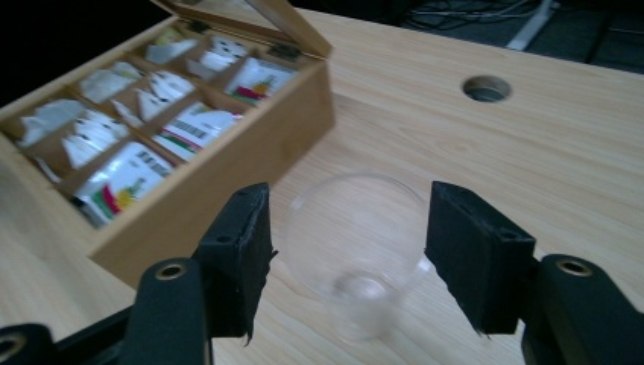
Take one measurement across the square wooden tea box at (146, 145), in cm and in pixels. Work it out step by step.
Actual size ~ 22.5 cm
Edges: (52, 211), (313, 30)
Apparent size = sqrt((313 - 52)**2 + (211 - 30)**2) = 318 px
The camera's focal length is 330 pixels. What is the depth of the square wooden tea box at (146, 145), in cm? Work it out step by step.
Distance from the camera = focal length * actual size / apparent size = 330 * 22.5 / 318 = 23.3 cm
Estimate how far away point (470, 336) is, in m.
0.203
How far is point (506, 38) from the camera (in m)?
1.606
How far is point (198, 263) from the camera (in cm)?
6.8
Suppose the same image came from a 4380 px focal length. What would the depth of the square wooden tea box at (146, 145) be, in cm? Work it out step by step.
Distance from the camera = focal length * actual size / apparent size = 4380 * 22.5 / 318 = 309.9 cm
